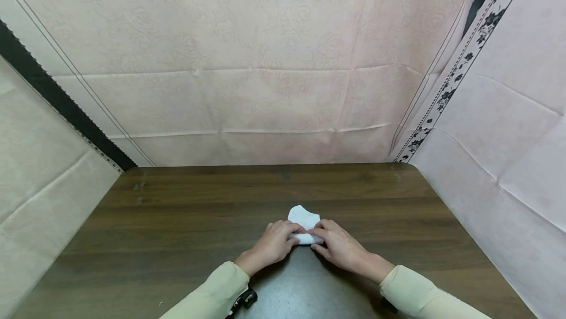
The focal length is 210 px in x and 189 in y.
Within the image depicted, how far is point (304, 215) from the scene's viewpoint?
1.778 feet

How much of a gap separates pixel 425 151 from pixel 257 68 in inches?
23.98

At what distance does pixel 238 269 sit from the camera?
1.198 feet

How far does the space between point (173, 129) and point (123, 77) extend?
0.563 feet

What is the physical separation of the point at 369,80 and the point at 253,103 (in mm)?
297

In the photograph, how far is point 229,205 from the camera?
1.971 ft

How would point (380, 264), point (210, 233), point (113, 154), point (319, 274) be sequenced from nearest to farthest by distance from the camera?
point (380, 264) → point (319, 274) → point (210, 233) → point (113, 154)

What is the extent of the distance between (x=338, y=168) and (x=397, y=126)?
235 mm

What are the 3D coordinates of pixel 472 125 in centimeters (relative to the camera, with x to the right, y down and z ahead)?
(48.1, -9.7, 53.6)

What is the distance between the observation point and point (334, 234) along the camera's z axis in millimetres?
438

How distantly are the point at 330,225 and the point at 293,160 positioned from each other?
0.960 ft

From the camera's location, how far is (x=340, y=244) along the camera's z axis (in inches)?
16.45

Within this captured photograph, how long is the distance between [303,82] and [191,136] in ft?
1.194

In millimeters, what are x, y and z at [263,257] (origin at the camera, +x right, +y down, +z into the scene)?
(-39, 201, 390)

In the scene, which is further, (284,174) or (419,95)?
(284,174)

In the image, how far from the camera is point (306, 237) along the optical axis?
0.504 metres

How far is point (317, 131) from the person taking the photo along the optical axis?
0.617 m

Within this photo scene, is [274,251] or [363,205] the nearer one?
[274,251]

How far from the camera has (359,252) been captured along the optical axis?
0.409m

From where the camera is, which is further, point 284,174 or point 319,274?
point 284,174

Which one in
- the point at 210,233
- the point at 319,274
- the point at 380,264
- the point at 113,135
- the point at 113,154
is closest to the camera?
the point at 380,264

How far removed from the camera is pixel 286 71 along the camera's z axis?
0.475 meters

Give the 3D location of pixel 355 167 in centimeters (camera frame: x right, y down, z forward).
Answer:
(25.1, 3.2, 74.2)
